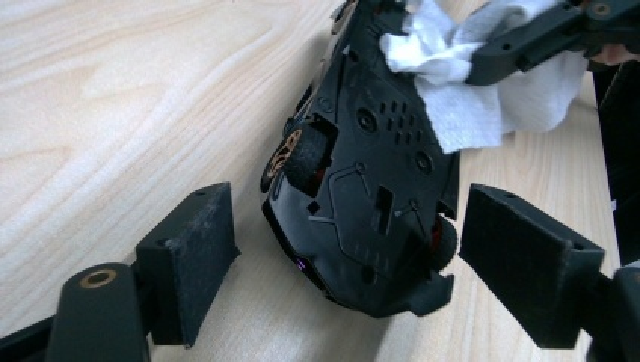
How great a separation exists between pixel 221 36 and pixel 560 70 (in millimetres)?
165

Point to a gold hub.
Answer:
(280, 157)

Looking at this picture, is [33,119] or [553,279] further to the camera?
[33,119]

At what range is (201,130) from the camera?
126mm

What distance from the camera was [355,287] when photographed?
3.13 inches

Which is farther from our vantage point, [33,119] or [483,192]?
[33,119]

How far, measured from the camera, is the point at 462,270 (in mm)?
136

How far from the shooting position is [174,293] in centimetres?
6.2

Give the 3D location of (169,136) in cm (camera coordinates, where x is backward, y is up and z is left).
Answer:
(-12.0, 1.6, 5.5)

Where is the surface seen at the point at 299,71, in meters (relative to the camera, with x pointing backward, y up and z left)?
(-0.164, 0.055, 0.010)

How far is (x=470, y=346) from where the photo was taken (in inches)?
4.74

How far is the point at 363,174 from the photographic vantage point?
9.0cm

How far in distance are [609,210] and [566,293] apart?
19.6 centimetres

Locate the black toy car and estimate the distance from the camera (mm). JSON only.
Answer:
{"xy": [370, 181], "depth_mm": 91}

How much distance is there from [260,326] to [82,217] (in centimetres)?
6.2

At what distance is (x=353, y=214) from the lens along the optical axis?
3.34 inches

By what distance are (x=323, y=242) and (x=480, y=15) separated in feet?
0.39

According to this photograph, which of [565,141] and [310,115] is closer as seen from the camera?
[310,115]

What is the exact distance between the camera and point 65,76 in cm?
11.7
